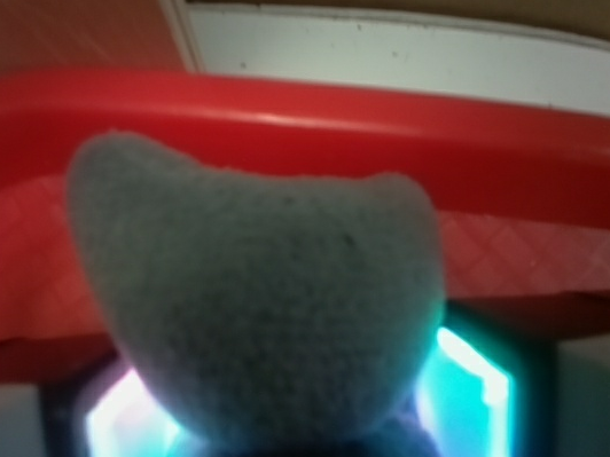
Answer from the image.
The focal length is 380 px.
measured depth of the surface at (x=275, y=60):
0.104m.
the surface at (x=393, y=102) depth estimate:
0.076m.
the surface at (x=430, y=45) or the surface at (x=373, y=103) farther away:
The surface at (x=430, y=45).
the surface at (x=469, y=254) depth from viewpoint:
0.087m.
